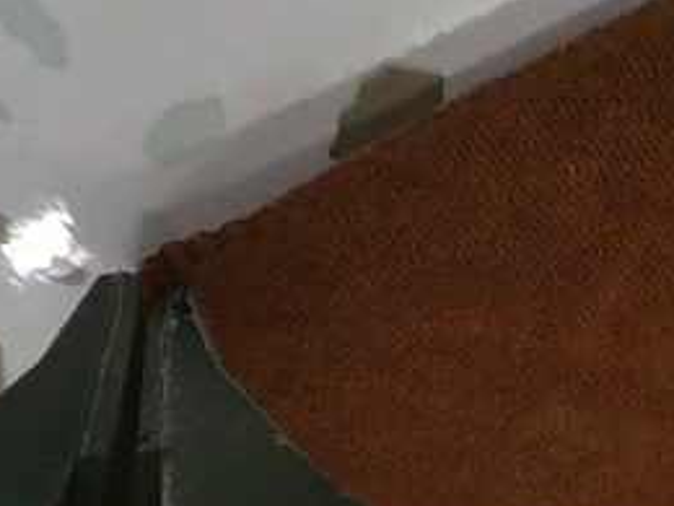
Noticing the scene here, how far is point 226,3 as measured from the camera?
5.45 inches

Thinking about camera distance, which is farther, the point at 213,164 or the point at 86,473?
the point at 213,164

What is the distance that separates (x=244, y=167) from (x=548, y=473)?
0.071 m

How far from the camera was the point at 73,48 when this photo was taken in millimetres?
140

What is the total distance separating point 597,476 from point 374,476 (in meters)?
0.036

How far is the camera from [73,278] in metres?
0.158

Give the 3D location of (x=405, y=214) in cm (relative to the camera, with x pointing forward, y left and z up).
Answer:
(15.1, -1.0, 0.6)

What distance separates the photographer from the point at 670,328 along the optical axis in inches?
6.31

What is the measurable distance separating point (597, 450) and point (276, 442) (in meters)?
0.096

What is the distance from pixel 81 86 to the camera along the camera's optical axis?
0.467ft

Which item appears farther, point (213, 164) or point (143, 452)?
point (213, 164)

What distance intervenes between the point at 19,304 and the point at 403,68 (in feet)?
0.232

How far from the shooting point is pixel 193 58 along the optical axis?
0.142 meters

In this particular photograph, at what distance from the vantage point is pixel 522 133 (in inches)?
5.80

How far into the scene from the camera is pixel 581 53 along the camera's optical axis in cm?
14.4

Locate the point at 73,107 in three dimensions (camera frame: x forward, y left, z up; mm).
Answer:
(144, 39, 21)

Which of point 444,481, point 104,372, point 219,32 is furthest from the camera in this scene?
point 444,481

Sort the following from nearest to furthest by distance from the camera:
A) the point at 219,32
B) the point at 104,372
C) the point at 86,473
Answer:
1. the point at 86,473
2. the point at 104,372
3. the point at 219,32

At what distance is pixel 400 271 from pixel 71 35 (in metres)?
0.060

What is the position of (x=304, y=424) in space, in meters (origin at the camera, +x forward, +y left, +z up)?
(0.165, 0.006, -0.027)

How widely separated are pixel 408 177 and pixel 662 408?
0.056 metres

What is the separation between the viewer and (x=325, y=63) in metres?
0.144
